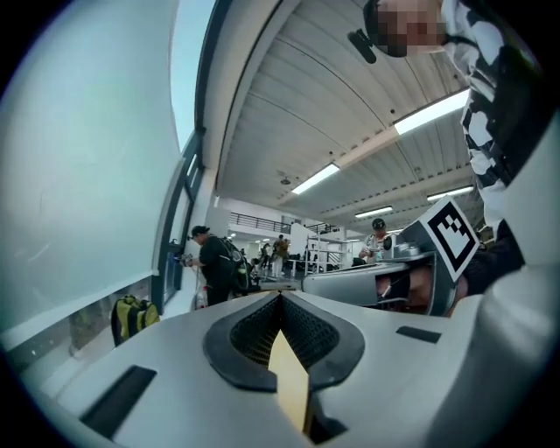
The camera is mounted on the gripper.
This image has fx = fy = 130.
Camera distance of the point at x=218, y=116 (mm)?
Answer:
1244
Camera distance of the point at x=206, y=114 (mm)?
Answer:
1184
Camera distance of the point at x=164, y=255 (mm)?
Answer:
1028
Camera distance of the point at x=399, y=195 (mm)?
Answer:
2741
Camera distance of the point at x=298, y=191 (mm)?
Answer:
2758
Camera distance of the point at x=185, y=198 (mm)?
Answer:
1679
